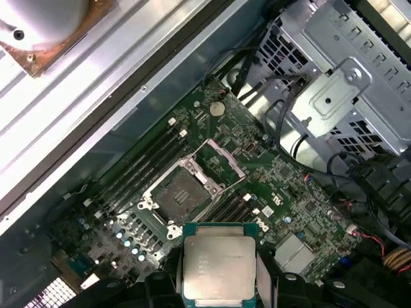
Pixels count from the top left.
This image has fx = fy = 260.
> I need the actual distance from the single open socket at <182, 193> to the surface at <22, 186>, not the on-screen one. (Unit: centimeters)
18.7
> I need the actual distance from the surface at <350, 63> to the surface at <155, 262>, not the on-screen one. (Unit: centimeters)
32.9
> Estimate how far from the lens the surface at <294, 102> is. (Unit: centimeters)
26.0
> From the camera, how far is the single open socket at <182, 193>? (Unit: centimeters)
33.6
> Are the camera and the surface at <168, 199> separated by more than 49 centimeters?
no
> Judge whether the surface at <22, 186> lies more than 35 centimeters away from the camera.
no
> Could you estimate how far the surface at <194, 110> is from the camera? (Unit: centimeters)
33.8
